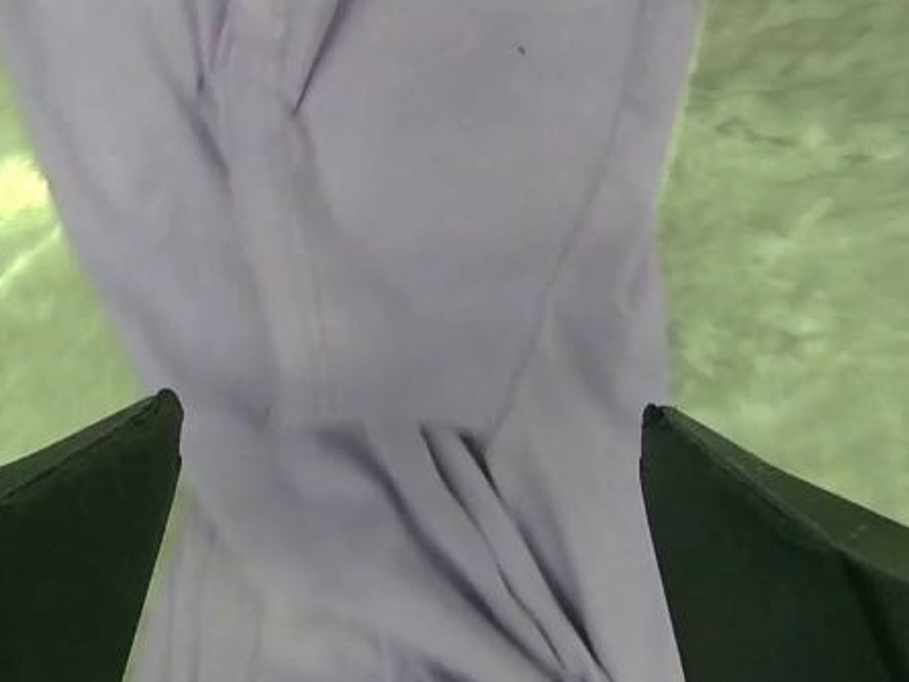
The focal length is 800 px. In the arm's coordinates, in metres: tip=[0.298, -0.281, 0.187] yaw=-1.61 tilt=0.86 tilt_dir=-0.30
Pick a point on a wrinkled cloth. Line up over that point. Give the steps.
Wrinkled cloth: at (350, 88)
Going straight down, the gripper lands at: (303, 344)
Offset right in the image ≈ 0.018 m
Offset up in the image ≈ 0.099 m
Image right, in the arm's axes = (cos(yaw), sin(yaw)) = (cos(-1.61), sin(-1.61)) = (-0.039, -0.999)
Image up, in the arm's axes = (-sin(yaw), cos(yaw)) = (0.999, -0.039)
Move = offset right · image right + offset up · image up = 0.018 · (-0.039, -0.999) + 0.099 · (0.999, -0.039) = (0.098, -0.022) m
Goal = tip + move = (0.298, -0.281) + (0.098, -0.022) = (0.396, -0.303) m
Length of the move = √(0.098² + (-0.022)²) = 0.100 m
Already lined up (within 0.02 m)? 0.100 ≥ 0.02, so no
